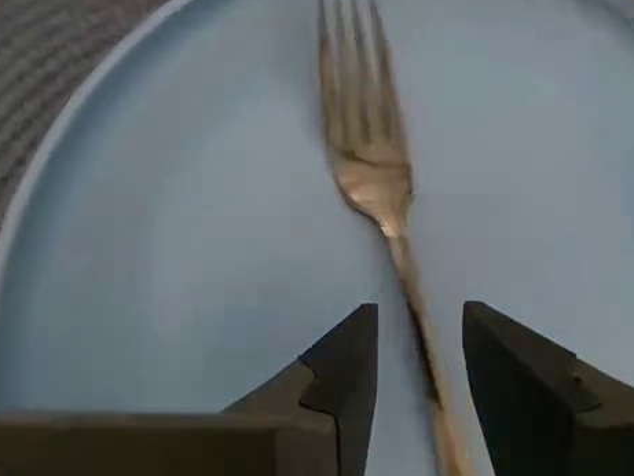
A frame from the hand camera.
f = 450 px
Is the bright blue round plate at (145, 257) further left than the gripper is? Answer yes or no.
Yes

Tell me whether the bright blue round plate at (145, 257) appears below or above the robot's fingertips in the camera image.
In the camera image, the bright blue round plate at (145, 257) is above the robot's fingertips.

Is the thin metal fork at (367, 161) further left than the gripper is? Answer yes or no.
Yes

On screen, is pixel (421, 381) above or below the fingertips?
In the camera image, pixel (421, 381) is below the fingertips.

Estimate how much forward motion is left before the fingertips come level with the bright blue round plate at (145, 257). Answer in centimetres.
Close to 2cm.

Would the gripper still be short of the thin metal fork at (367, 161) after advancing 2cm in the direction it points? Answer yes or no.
Yes

